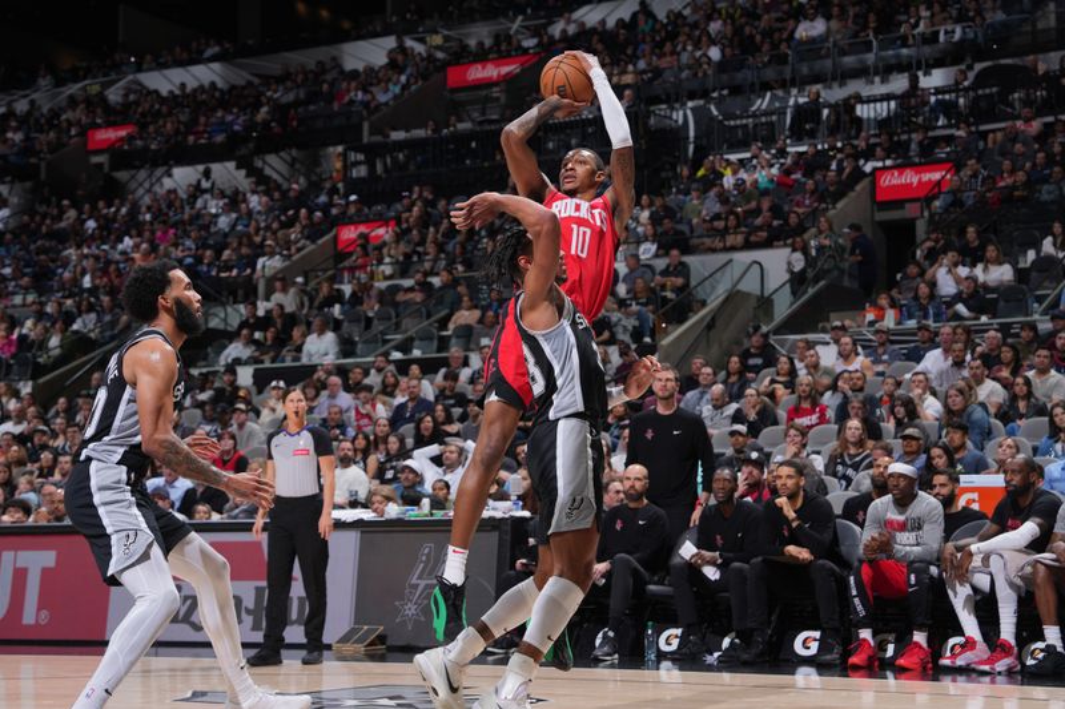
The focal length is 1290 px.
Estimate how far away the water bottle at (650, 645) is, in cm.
1018.8
